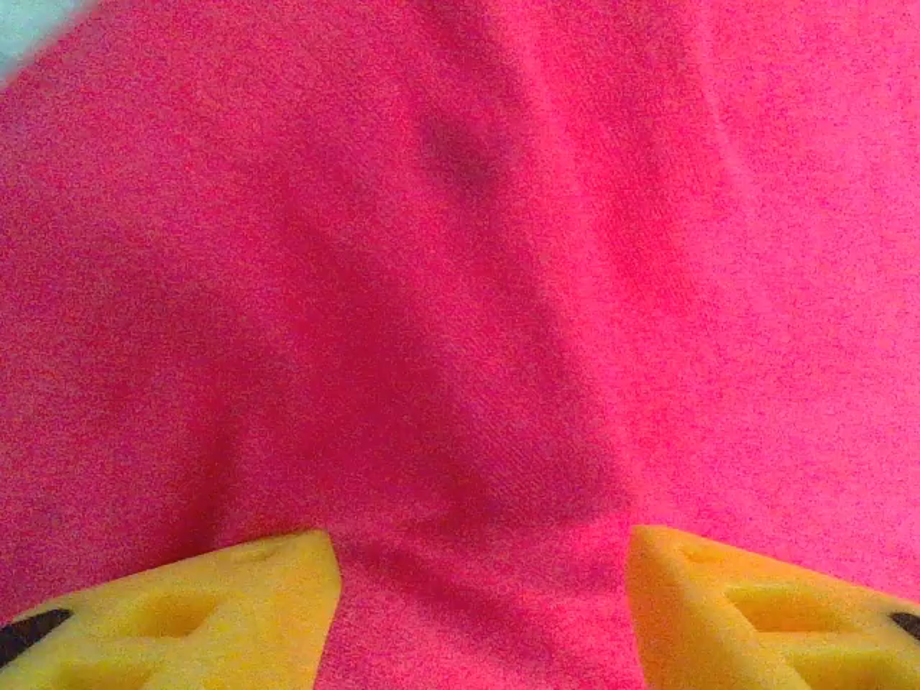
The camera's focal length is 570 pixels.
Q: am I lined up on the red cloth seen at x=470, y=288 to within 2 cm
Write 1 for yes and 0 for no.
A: 0
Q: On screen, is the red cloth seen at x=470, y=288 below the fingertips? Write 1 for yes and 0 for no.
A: 0
